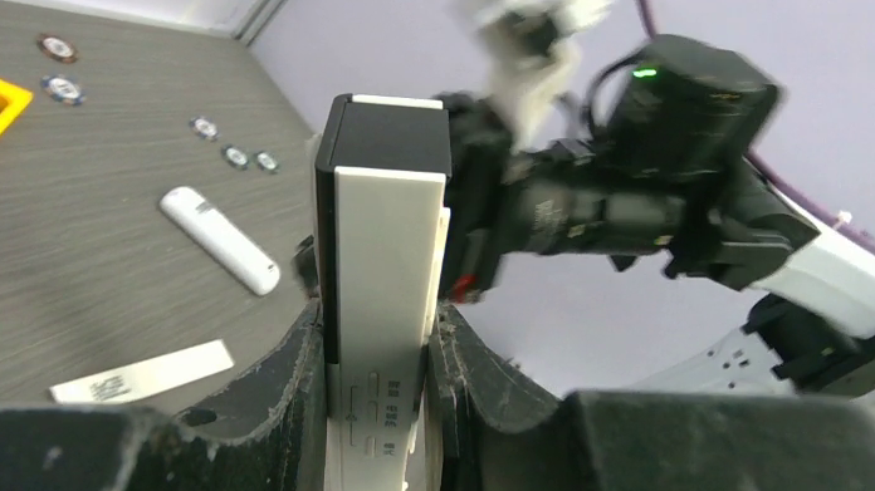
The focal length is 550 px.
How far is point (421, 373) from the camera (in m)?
0.118
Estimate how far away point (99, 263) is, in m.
0.459
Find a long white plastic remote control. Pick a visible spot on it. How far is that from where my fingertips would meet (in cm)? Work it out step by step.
Where the fingertips would meet: at (383, 311), depth ~ 14.9 cm
Long white plastic remote control: at (185, 206), depth ~ 54.9 cm
Ahead = object depth - fingertip depth = 54.9 - 14.9 = 40.0 cm
Right of the fingertips ~ -20.9 cm
Down from the fingertips ~ -5.7 cm
Straight-line distance = sqrt(ahead**2 + right**2 + down**2) = sqrt(40.0**2 + (-20.9)**2 + (-5.7)**2) = 45.5 cm
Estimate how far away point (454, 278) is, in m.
0.284
